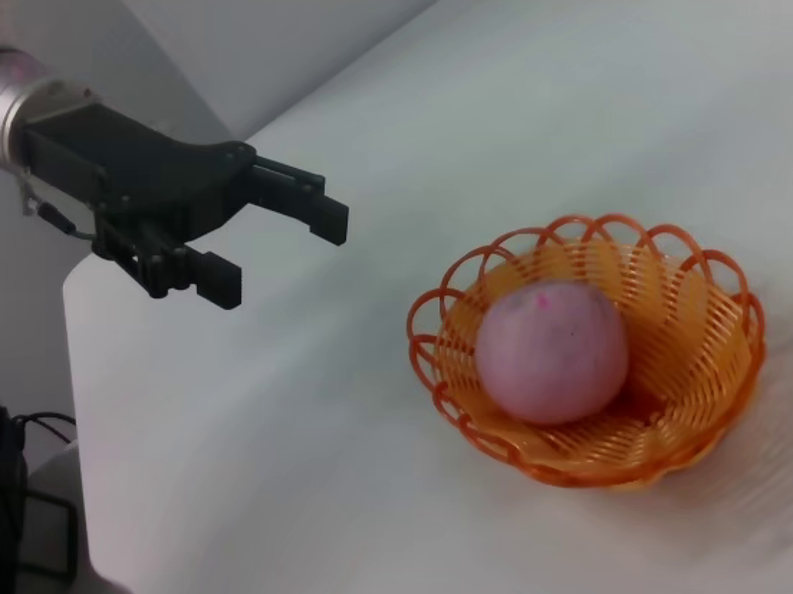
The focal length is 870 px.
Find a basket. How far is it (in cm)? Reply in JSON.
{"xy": [704, 370], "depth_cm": 35.1}
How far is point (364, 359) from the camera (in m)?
0.490
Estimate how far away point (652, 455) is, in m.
0.311
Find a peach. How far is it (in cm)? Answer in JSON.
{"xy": [553, 352], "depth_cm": 35.5}
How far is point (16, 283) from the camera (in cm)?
108.5
